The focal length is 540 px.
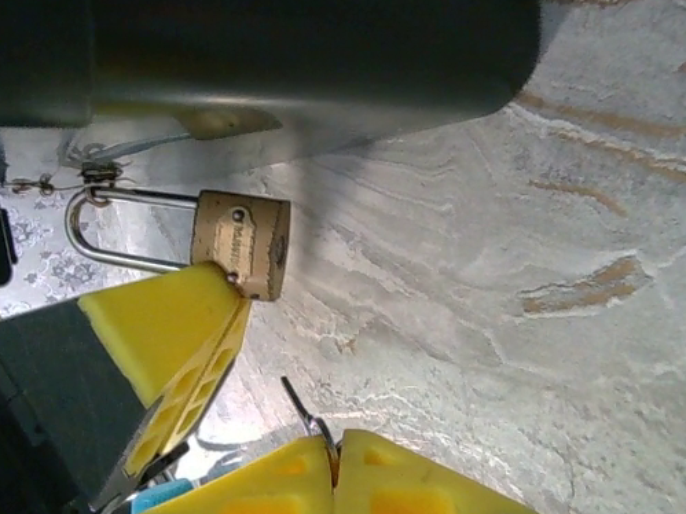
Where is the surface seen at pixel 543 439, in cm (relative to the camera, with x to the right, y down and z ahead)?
(3.7, 3.4, 10.0)

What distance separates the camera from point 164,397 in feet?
0.462

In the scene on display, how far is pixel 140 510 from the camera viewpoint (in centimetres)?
30.9

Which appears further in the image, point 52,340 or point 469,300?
point 52,340

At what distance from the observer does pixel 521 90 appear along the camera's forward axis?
9.5 cm

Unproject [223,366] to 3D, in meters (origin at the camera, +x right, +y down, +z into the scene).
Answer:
(-0.039, 0.036, 0.175)

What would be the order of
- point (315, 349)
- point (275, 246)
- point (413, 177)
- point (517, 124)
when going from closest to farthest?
point (517, 124)
point (413, 177)
point (275, 246)
point (315, 349)

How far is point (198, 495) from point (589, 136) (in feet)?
0.256

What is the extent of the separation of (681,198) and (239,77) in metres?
0.062

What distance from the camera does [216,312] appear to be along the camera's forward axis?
148mm

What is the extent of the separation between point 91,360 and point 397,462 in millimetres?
94

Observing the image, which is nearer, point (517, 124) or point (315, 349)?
point (517, 124)

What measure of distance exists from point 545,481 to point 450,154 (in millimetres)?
66

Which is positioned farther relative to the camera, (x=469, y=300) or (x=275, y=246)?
(x=275, y=246)

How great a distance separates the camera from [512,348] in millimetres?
104

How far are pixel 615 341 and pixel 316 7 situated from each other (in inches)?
2.64

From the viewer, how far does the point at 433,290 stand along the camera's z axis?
0.398ft

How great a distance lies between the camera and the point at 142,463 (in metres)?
0.156

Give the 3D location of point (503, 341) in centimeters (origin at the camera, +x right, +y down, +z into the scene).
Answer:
(3.1, 1.7, 10.5)

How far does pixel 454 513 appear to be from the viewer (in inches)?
2.66

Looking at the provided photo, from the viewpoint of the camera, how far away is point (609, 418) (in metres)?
0.088

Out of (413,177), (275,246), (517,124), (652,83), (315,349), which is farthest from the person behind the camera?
(315,349)

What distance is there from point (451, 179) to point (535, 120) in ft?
0.076
